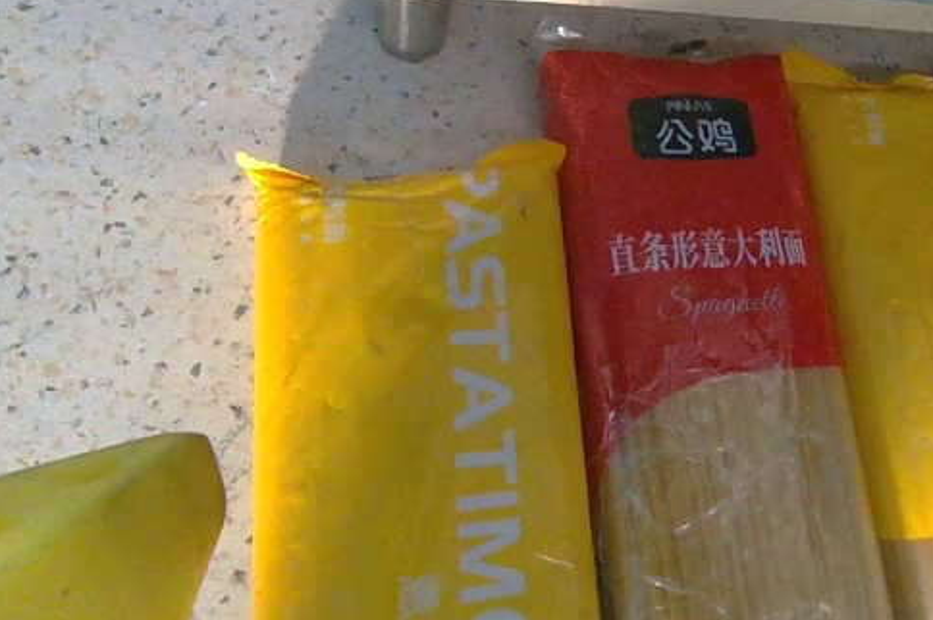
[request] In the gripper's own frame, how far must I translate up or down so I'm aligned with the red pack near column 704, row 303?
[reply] 0.047 m down
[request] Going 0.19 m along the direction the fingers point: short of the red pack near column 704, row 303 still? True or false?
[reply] false
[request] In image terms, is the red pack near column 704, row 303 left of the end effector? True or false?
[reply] false
